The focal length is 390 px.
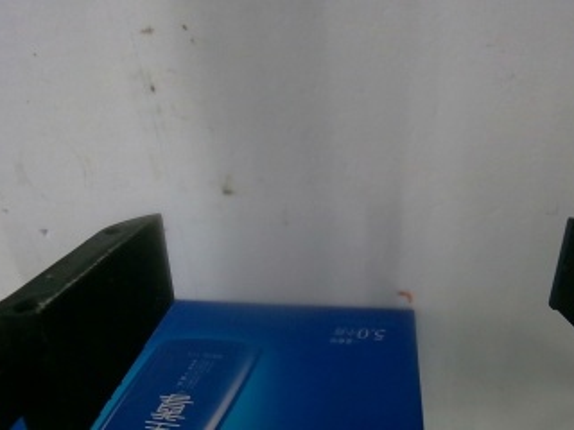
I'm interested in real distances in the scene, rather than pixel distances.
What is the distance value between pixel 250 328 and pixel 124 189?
0.126 meters

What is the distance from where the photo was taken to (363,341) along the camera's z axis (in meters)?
0.226

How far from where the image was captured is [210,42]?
21.9 cm

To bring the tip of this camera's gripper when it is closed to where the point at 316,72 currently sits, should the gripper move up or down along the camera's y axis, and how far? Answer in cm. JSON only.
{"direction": "up", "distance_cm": 8.4}

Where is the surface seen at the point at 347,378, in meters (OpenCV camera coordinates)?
(0.032, 0.086, 0.201)

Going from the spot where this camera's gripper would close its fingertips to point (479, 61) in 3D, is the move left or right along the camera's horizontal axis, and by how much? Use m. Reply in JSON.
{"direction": "right", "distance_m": 0.078}

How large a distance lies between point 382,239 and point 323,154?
0.064m

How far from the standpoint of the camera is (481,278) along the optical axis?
0.232 meters

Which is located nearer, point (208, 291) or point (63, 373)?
point (63, 373)

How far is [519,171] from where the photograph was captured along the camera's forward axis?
203 mm

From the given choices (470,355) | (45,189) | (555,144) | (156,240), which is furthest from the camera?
(45,189)

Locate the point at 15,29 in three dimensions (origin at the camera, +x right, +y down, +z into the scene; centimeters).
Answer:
(-16.2, -11.2, 24.6)

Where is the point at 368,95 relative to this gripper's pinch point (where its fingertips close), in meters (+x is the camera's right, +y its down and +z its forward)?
(0.025, -0.072, 0.098)

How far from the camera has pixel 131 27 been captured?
22.8 centimetres

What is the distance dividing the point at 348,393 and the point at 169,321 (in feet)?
0.444

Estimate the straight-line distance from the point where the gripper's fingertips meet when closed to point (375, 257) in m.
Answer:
0.139

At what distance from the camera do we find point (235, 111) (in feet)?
0.758

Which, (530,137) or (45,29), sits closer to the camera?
(530,137)

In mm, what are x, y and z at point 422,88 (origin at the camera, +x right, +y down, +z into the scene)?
(72, -67, 200)

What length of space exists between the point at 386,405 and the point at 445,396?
118 millimetres

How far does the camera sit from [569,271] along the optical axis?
0.083 m

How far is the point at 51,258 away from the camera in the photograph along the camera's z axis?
12.30 inches

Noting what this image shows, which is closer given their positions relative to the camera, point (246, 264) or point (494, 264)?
point (494, 264)

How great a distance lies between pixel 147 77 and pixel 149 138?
3.7 cm

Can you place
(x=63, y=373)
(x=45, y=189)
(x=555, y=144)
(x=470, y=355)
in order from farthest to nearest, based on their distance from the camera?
(x=45, y=189), (x=470, y=355), (x=555, y=144), (x=63, y=373)

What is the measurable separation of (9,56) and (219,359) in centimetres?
22.6

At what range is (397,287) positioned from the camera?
24.8cm
